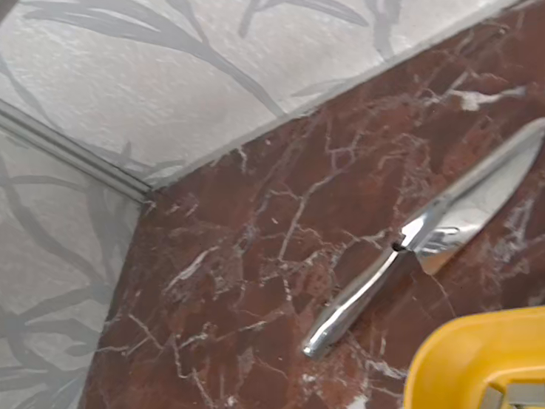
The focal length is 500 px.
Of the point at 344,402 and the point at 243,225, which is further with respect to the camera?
the point at 243,225

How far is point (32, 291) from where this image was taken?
34.49 inches

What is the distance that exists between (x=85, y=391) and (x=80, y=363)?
9.0cm

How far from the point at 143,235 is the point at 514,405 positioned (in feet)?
2.298

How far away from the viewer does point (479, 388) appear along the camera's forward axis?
1.205 feet

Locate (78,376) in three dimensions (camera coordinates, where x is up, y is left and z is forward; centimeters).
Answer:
(-26.7, 32.4, 89.7)

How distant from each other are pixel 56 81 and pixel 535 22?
0.694m

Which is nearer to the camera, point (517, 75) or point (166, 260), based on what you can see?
point (517, 75)

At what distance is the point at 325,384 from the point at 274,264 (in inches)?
6.45

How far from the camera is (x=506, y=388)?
35.5 cm

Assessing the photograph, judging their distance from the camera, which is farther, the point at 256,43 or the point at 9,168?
the point at 9,168

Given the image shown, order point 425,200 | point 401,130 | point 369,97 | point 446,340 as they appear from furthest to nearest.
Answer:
point 369,97 → point 401,130 → point 425,200 → point 446,340

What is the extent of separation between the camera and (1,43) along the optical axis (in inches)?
29.76

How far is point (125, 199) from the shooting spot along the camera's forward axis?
1027 millimetres

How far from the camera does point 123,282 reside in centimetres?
89.1

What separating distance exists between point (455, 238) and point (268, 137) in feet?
1.242

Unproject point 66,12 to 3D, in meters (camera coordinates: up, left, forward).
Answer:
(0.248, 0.280, 0.686)

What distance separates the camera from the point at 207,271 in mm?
714

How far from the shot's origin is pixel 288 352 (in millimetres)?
536

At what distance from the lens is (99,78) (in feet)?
2.589

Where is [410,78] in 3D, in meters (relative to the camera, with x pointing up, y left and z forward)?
(0.140, -0.163, 0.568)

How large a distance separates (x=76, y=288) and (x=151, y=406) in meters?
0.332

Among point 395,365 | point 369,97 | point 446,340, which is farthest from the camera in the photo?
point 369,97
